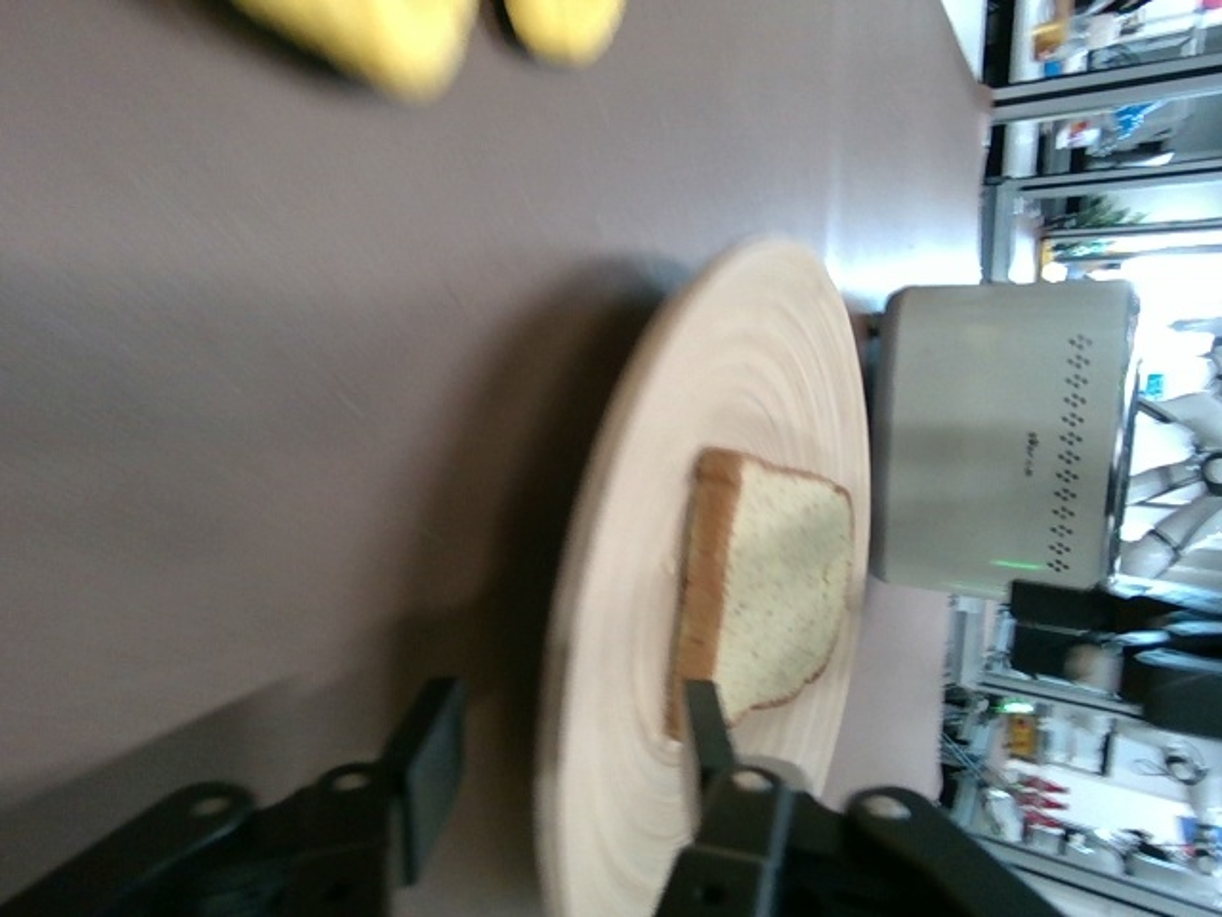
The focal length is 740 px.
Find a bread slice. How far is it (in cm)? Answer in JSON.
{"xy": [770, 526], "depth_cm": 28.2}
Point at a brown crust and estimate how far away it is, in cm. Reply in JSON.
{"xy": [718, 467], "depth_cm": 25.4}
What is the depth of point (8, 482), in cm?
11.2
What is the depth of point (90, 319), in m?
0.120
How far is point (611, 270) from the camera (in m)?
0.252
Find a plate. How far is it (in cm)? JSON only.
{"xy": [745, 363], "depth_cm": 27.7}
